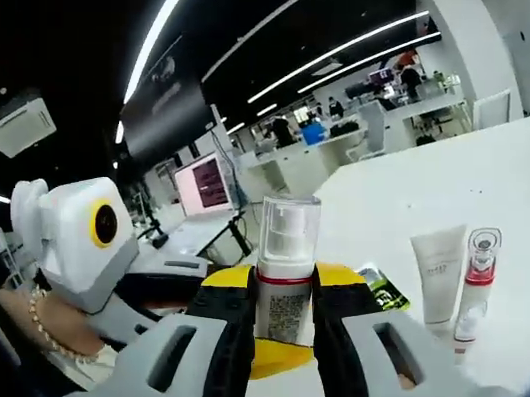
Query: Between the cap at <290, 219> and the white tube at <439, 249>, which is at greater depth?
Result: The white tube.
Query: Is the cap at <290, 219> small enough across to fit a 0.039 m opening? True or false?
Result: True.
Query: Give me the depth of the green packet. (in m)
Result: Around 0.294 m.
